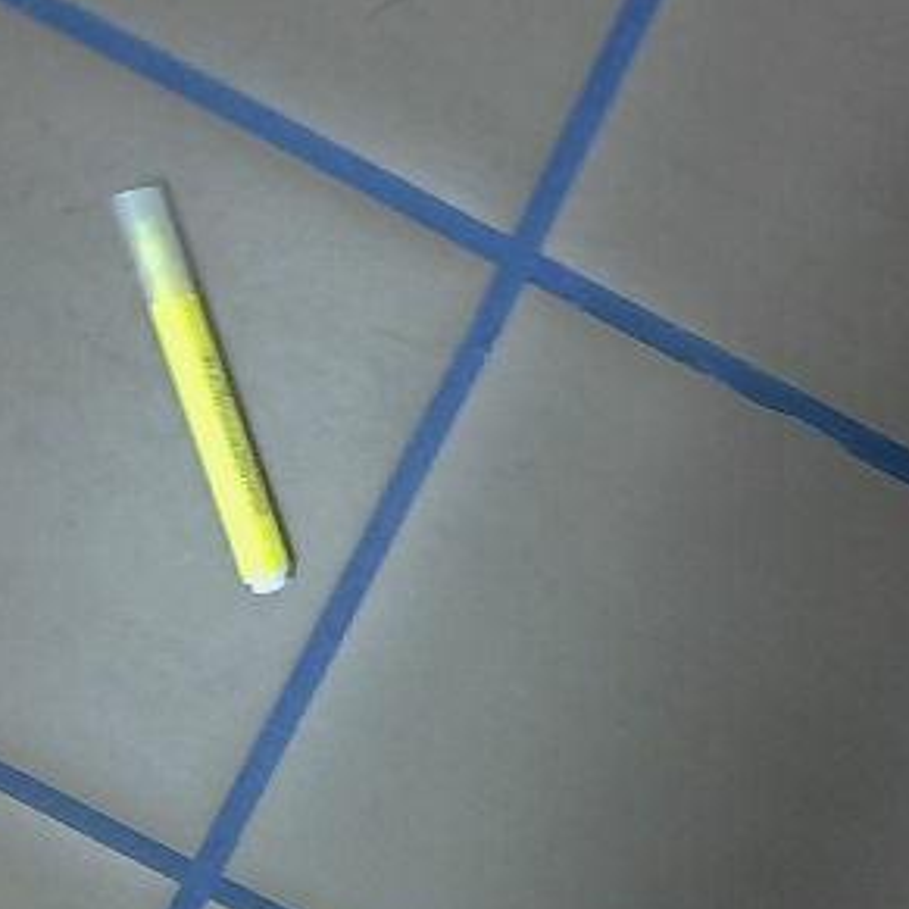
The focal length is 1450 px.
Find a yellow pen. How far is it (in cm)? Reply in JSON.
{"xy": [198, 367], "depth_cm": 46.1}
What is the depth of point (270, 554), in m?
0.470
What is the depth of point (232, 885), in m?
0.500
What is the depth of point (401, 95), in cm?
45.4
